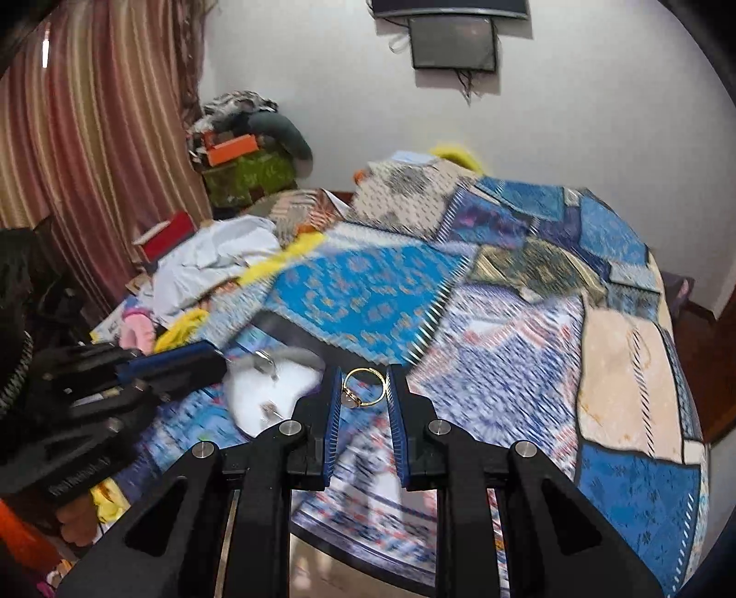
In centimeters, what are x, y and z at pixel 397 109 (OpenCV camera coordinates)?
(19.9, -100.7, 120.3)

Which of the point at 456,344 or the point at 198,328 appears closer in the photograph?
the point at 456,344

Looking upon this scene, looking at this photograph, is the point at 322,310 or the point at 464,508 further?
the point at 322,310

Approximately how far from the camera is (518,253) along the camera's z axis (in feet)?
1.347

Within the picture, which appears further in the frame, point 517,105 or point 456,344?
point 517,105

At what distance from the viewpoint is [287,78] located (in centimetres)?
127.9

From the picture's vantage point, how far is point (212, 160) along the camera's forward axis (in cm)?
123.5

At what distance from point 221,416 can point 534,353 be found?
0.977 feet

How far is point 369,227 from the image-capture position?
606 millimetres

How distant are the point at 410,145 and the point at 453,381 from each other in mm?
1437

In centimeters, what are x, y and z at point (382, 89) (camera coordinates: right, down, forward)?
(12.3, -111.1, 115.1)

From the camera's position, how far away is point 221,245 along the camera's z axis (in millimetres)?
813

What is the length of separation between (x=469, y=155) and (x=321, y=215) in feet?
2.729

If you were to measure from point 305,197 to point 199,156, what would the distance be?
0.913 metres

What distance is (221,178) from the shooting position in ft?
4.589

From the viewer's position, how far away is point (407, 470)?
2.66 inches

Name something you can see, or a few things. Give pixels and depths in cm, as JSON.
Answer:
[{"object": "box", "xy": [272, 391], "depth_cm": 23.9}, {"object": "stone", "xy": [363, 389], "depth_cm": 25.7}]

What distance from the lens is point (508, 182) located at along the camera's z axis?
0.663m
